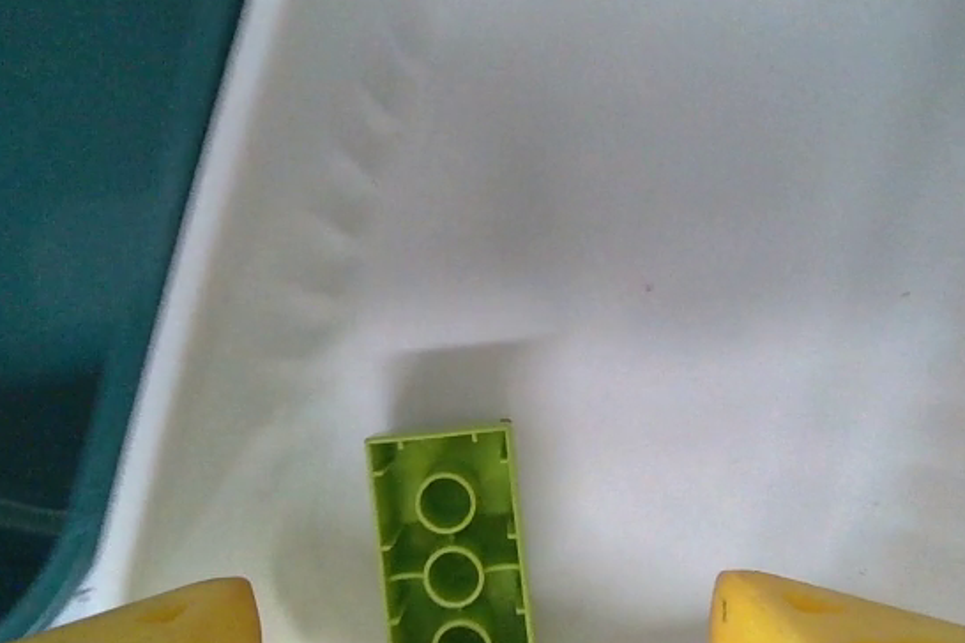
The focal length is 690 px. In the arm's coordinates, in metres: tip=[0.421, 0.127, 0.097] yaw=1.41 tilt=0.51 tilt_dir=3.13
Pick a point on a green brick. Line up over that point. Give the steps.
Green brick: pixel (455, 578)
Where the gripper would land: (503, 527)
Gap right in the picture ~ -0.010 m
Gap up in the picture ~ -0.011 m
Picture right, in the arm's axes = (cos(yaw), sin(yaw)) = (cos(1.41), sin(1.41)) = (0.160, 0.987)
Picture up, in the arm's axes = (-sin(yaw), cos(yaw)) = (-0.987, 0.160)
Move = gap right * picture right + gap up * picture up = -0.010 * (0.160, 0.987) + (-0.011) * (-0.987, 0.160) = (0.009, -0.012) m
Target = tip + move = (0.421, 0.127) + (0.009, -0.012) = (0.430, 0.115) m
Length of the move = sqrt(0.009**2 + (-0.012)**2) = 0.015 m
Lined up to begin with (within 0.02 m)? 0.015 < 0.02, so yes
